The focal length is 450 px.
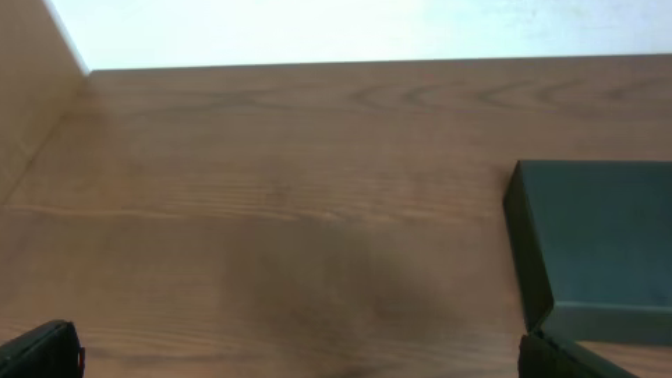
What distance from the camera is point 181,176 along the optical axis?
662 millimetres

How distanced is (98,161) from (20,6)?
0.885ft

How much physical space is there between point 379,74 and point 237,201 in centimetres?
34.2

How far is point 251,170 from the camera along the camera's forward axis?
2.173ft

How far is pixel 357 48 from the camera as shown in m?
0.792

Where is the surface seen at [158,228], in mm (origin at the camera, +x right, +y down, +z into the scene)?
(-243, 53, 602)

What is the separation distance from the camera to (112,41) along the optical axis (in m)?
0.804

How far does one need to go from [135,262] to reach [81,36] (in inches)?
19.28

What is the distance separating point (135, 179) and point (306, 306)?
34.0 centimetres

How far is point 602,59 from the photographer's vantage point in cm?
77.5

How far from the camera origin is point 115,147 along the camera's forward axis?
28.06 inches

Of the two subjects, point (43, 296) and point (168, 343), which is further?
point (43, 296)

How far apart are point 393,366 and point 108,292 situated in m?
0.354

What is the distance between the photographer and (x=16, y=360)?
7.0 centimetres

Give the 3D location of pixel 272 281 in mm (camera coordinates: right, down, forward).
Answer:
(-77, 111, 543)

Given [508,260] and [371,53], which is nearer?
[508,260]

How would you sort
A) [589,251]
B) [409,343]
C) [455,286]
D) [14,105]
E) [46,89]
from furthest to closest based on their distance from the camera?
[46,89] > [14,105] > [455,286] > [409,343] > [589,251]

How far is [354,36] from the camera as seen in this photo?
775mm

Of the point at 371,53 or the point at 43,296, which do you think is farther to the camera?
the point at 371,53

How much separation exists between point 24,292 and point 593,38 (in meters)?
0.919

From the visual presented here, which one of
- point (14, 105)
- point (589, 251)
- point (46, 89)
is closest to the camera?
point (589, 251)

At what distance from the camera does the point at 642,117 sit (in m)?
0.683

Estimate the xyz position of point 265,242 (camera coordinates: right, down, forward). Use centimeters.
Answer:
(-9.2, 6.8, 58.0)
